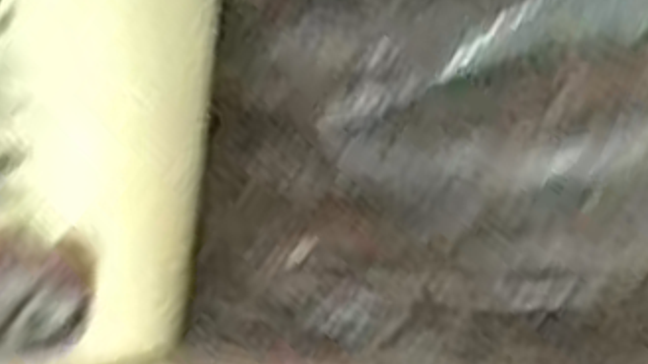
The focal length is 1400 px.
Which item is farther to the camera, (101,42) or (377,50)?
(377,50)

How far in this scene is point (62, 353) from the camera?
12.70 inches

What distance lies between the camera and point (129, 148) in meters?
0.328

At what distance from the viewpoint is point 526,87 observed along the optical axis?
0.371 m

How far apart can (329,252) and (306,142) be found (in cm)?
3.1

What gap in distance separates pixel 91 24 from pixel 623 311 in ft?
0.553

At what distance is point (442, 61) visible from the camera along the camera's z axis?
1.212 ft

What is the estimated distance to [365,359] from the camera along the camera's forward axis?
38.7cm

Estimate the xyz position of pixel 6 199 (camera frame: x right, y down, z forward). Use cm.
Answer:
(-7.1, 0.4, 31.2)

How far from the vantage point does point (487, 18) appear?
0.371 m

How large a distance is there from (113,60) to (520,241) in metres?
0.122

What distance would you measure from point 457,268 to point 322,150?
0.048 meters

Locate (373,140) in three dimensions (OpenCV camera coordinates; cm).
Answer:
(1.3, -1.1, 37.0)

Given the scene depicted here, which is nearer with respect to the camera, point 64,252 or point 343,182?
point 64,252

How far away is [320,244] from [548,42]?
81 mm

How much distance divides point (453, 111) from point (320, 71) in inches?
1.50

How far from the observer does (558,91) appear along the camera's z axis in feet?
1.217

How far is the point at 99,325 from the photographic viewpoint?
12.95 inches

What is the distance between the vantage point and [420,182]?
37.1 centimetres

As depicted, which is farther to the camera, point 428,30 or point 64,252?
point 428,30

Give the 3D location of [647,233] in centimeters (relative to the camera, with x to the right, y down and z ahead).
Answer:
(8.6, 1.4, 38.2)
